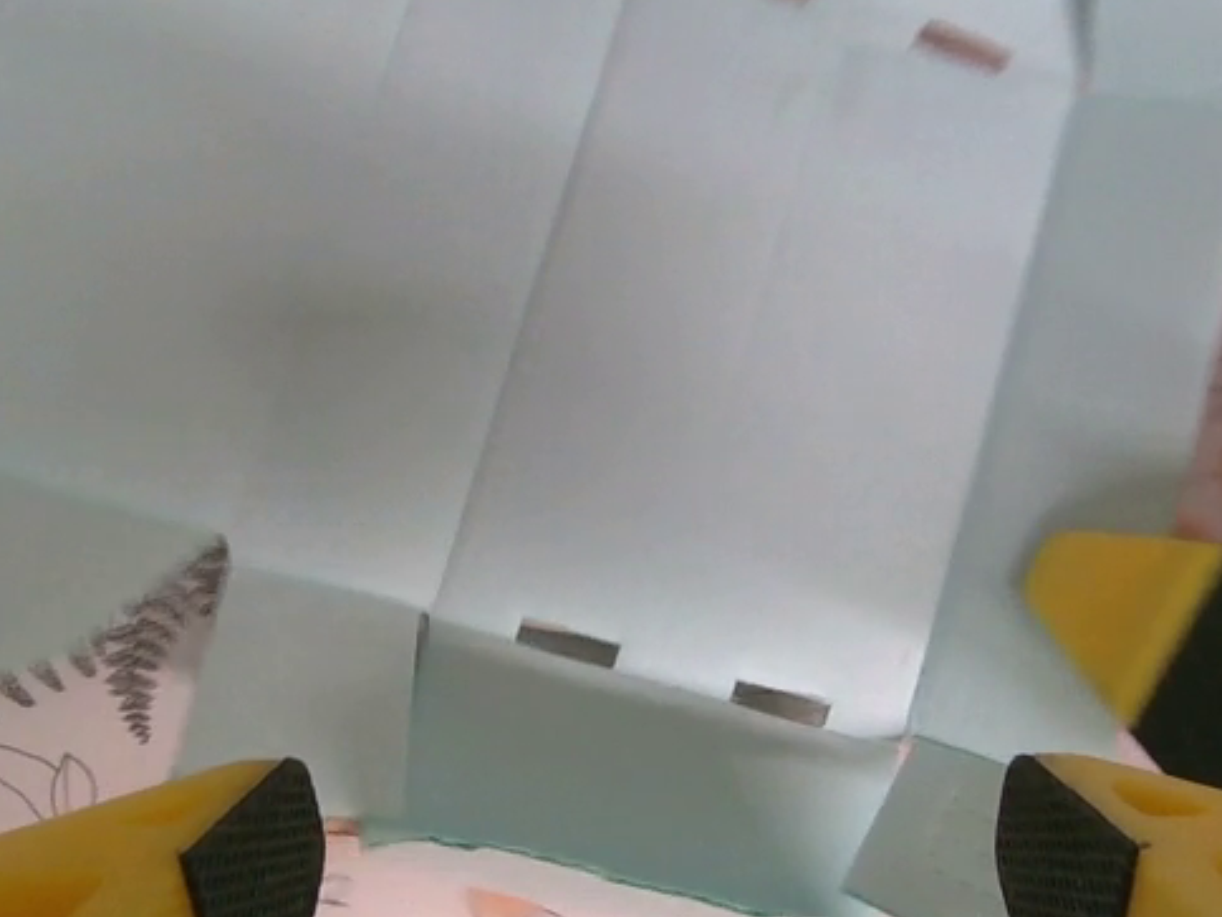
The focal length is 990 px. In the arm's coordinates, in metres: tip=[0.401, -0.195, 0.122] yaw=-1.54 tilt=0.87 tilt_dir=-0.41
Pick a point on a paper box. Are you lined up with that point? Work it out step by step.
Paper box: at (640, 251)
Where the gripper would land if lowered vertically: (409, 784)
Error right in the picture ≈ 0.033 m
Error up in the picture ≈ 0.101 m
Picture right, in the arm's axes = (cos(yaw), sin(yaw)) = (cos(-1.54), sin(-1.54)) = (0.031, -1.000)
Picture up, in the arm's axes = (-sin(yaw), cos(yaw)) = (1.000, 0.031)
Move = error right * picture right + error up * picture up = 0.033 * (0.031, -1.000) + 0.101 * (1.000, 0.031) = (0.102, -0.030) m
Goal = tip + move = (0.401, -0.195) + (0.102, -0.030) = (0.503, -0.225) m
Length of the move = sqrt(0.102^2 + (-0.030)^2) = 0.106 m
Lined up (within 0.02 m)? 0.106 >= 0.02, so no
